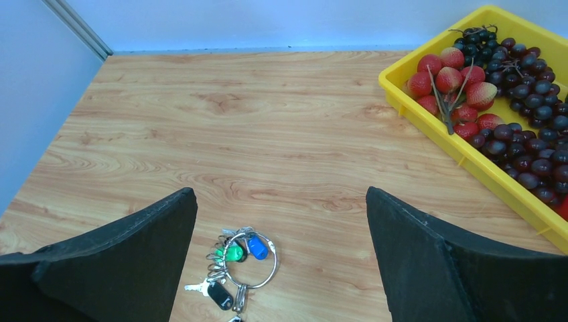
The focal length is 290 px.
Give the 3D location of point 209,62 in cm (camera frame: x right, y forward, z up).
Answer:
(-17.4, 69.7, 23.6)

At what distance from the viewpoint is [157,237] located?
0.104 meters

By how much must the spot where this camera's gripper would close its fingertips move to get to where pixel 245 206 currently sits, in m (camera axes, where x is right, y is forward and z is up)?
(-0.055, 0.342, -0.063)

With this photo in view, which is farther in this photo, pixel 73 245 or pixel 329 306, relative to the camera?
pixel 329 306

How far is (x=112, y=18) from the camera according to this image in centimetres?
72.5

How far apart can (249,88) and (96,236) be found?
0.566m

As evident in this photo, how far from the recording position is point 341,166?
1.589ft

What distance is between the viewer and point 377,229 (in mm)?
130

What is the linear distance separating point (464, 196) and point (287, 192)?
26.6 cm

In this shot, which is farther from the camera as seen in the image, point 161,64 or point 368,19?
point 161,64

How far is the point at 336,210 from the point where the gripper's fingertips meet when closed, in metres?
0.322

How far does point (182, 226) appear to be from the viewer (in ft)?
0.426

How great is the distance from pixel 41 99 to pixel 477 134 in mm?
930

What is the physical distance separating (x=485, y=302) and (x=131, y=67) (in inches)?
34.40

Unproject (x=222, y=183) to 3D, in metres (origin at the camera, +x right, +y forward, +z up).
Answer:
(-0.106, 0.523, -0.044)

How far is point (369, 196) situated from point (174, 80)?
663mm

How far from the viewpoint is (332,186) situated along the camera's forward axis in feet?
1.550

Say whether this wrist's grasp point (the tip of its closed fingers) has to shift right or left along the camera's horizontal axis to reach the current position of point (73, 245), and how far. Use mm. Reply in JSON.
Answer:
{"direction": "left", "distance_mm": 50}

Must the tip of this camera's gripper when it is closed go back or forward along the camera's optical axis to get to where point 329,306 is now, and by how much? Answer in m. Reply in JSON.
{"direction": "forward", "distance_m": 0.241}

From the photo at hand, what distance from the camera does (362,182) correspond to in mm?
463

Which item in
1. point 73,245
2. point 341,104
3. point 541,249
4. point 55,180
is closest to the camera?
point 73,245

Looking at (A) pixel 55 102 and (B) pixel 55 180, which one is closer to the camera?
(B) pixel 55 180

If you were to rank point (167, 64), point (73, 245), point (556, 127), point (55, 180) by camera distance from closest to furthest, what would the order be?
point (73, 245)
point (556, 127)
point (55, 180)
point (167, 64)

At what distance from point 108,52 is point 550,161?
3.338ft

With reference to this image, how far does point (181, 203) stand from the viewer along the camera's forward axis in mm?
129

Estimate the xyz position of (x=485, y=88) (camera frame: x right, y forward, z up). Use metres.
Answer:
(0.298, 0.414, 0.102)

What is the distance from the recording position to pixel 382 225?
0.123 m
